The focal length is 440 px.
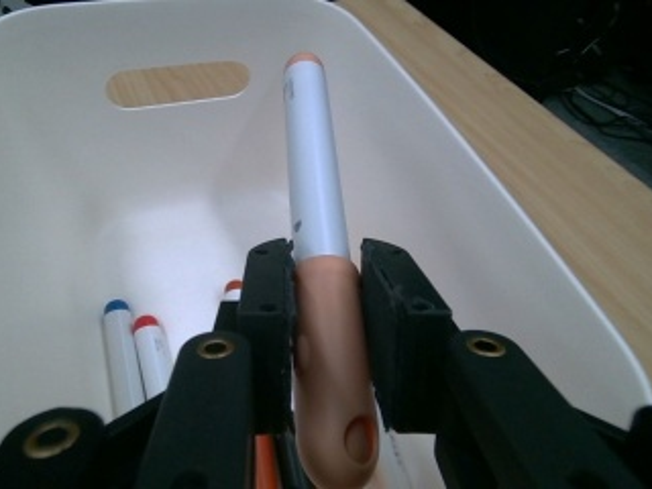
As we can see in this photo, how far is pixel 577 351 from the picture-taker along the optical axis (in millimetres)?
151

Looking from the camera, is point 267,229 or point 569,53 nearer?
point 267,229

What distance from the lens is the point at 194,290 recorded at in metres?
0.282

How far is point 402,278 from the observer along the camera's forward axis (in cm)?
8.4

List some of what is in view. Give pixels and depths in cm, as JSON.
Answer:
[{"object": "peach-capped marker", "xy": [318, 235], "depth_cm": 10.1}]

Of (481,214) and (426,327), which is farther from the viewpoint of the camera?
(481,214)

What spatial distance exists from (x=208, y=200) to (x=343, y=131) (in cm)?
11.4

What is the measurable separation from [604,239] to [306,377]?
38.1 centimetres

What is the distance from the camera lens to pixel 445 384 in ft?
0.246

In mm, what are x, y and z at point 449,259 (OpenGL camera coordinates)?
(56, -7, -209)

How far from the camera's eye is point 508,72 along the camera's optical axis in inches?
62.58

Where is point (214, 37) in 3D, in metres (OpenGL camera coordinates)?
(-0.061, 0.113, -0.237)

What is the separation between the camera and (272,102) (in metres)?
0.282

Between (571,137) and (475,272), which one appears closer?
(475,272)

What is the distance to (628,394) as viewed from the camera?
0.132 metres

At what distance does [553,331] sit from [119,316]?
21.7cm

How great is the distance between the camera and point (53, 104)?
221 millimetres

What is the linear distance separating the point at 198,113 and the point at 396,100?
0.126 m
